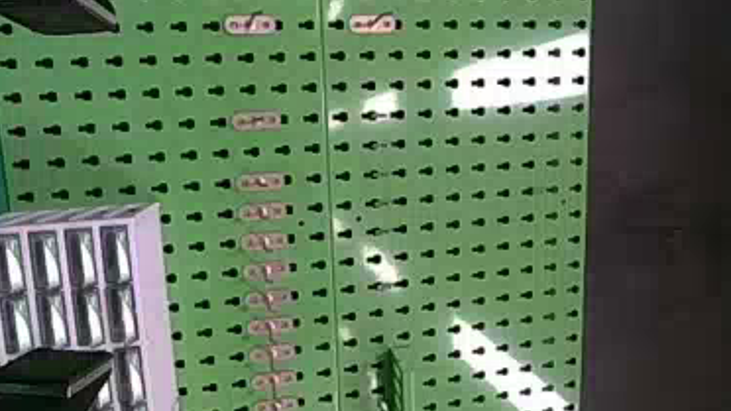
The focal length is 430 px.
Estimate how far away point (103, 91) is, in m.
0.644
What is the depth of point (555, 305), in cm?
81.4
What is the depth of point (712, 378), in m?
0.988
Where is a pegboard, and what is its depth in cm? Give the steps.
Pixel: (425, 148)
Endpoints: (8, 186), (584, 186)
Apparent size = 584 − 8 = 576 px
Physical size ≈ 98.7 cm
Depth = focal length × physical size ÷ apparent size = 430 × 98.7 ÷ 576 = 73.7 cm
